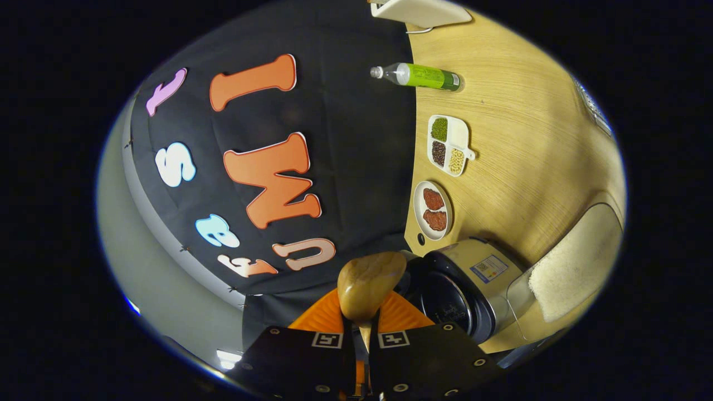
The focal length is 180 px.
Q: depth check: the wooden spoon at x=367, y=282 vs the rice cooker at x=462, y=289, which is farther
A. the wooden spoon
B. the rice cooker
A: B. the rice cooker
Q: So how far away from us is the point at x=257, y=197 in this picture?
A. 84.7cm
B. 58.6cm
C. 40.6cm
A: B. 58.6cm
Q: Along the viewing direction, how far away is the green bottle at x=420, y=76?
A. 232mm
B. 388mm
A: A. 232mm
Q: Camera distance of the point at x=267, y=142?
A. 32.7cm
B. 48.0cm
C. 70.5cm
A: B. 48.0cm
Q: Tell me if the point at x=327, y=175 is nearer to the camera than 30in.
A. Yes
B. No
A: A. Yes
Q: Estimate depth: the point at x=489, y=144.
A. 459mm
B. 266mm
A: B. 266mm
